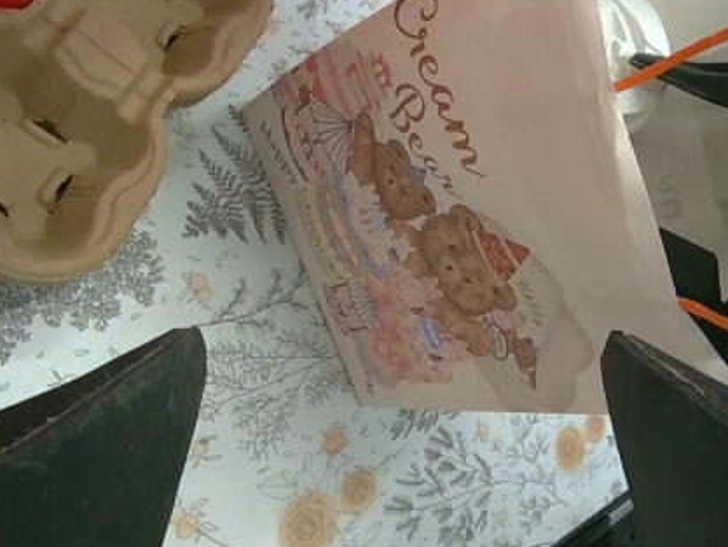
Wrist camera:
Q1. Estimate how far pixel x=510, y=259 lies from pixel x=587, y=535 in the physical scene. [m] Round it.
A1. 0.38 metres

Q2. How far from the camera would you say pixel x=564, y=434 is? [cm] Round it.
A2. 58 centimetres

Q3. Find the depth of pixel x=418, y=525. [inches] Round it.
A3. 19 inches

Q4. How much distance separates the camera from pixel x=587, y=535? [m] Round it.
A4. 0.57 metres

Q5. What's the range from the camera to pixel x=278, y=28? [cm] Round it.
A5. 46 centimetres

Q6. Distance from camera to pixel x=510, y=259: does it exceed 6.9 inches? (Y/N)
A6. Y

